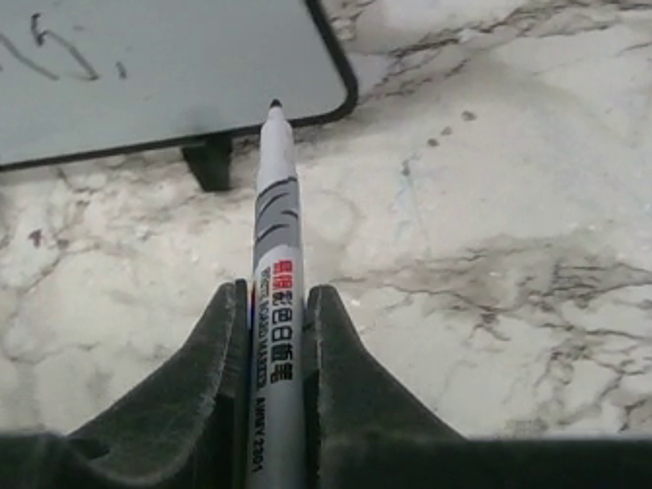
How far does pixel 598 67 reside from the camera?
0.31m

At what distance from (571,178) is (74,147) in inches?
8.78

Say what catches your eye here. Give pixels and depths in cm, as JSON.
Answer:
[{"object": "grey marker", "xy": [275, 226], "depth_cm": 15.8}, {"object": "whiteboard", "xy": [213, 22], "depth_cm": 27.4}]

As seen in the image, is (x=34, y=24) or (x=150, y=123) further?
(x=150, y=123)

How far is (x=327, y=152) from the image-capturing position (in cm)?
34.6

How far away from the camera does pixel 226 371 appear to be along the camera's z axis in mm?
102

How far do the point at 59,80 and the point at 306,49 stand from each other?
0.346ft

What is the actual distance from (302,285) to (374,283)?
0.19m

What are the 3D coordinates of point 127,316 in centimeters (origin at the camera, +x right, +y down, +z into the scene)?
(-9.5, 3.4, 36.6)

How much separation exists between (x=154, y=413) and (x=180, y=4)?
211 millimetres

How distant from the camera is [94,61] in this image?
0.30 m

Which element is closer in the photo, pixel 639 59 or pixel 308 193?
pixel 639 59

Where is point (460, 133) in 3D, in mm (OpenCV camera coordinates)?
(58, -48, 328)

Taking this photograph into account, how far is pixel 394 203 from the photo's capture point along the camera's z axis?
1.093ft

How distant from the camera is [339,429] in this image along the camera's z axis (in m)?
0.08

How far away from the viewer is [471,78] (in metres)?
0.33

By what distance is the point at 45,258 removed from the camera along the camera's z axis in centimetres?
38.5
